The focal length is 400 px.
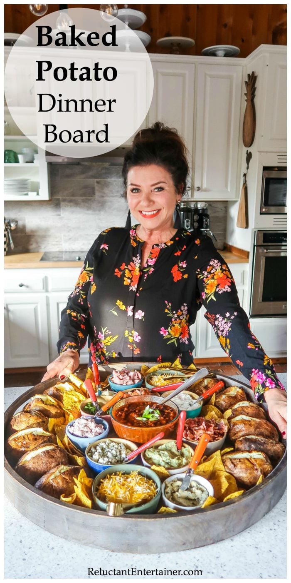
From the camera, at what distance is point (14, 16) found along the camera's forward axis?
2.91 metres

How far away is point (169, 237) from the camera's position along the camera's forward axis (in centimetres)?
145

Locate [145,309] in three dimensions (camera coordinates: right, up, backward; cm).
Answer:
(0, -6, -137)

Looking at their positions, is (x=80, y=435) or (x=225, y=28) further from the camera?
(x=225, y=28)

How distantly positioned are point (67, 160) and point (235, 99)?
1.33 metres

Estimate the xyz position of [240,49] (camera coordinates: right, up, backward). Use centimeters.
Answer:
(76, 191, -316)

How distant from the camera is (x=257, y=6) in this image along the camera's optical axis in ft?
10.3

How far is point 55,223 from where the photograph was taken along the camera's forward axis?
3.28 m

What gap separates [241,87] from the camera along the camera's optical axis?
2.96 metres

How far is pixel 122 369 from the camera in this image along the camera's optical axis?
3.77ft

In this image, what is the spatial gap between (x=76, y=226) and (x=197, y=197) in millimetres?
1017

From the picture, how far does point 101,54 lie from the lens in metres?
2.85

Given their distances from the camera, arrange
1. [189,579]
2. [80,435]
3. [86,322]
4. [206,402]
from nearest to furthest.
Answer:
[189,579]
[80,435]
[206,402]
[86,322]

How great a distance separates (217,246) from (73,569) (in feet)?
10.3

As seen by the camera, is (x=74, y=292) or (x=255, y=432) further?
(x=74, y=292)

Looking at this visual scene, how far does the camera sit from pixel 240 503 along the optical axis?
648mm

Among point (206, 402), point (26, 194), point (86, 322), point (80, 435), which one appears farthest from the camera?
point (26, 194)

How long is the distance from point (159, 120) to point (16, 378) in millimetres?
2177

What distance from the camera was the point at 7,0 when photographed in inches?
41.4

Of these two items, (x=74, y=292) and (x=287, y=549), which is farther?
(x=74, y=292)

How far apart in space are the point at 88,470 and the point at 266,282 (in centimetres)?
253

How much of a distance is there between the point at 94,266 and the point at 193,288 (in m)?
0.37

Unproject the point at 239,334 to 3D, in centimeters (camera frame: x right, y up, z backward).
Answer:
(26, -12, -111)
